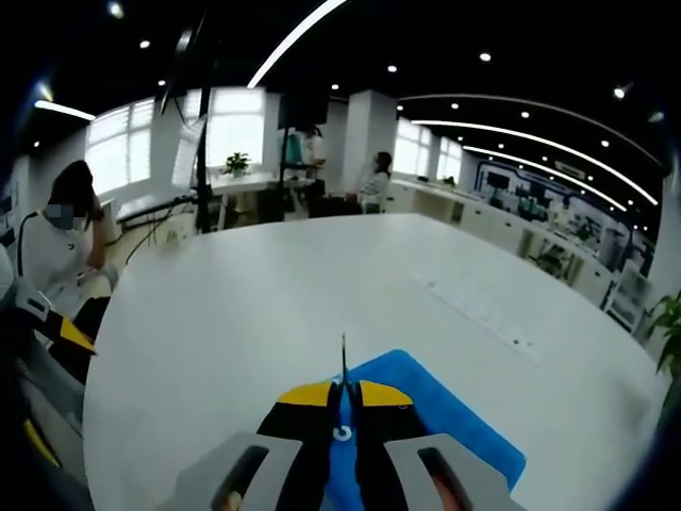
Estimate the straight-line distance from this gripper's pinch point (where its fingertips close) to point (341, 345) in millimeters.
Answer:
138

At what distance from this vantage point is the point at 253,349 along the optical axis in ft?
0.780

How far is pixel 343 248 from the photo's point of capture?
52.9cm

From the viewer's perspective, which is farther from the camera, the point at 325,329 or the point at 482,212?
the point at 482,212

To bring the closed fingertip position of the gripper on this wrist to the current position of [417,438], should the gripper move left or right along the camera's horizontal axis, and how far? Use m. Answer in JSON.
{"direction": "right", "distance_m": 0.020}

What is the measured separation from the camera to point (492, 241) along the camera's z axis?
2.062 metres

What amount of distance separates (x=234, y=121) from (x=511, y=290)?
446.7 cm

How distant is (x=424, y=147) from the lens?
5013 millimetres

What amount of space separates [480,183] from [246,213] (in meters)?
6.214

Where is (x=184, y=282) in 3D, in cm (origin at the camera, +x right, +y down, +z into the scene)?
(-28.6, 1.6, 33.7)

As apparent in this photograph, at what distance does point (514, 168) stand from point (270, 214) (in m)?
6.285

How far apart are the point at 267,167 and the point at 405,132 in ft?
11.373

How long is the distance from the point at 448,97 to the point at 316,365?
454.9cm

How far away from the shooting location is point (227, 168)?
2.531 meters

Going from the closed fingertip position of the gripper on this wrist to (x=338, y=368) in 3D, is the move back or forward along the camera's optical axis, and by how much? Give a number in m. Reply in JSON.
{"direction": "forward", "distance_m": 0.105}

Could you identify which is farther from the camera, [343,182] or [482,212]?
[343,182]

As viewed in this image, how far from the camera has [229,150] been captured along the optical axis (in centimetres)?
324.3

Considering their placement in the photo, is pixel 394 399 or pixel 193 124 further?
pixel 193 124

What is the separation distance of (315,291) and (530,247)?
3153 mm

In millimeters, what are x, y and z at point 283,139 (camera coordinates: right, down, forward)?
(-459, -1044, 1491)

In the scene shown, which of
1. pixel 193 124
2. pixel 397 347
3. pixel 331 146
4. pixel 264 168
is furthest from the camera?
pixel 331 146

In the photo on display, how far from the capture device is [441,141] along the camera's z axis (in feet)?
16.800

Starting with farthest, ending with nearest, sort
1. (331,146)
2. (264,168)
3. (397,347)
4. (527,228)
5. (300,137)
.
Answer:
(331,146)
(264,168)
(527,228)
(300,137)
(397,347)

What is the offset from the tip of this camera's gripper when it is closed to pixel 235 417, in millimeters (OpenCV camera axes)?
(-102, 70, 34)

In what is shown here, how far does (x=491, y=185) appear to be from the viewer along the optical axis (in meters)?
4.107

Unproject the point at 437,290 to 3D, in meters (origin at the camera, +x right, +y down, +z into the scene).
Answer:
(0.181, 0.031, 0.400)

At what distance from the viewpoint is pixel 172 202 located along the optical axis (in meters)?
0.473
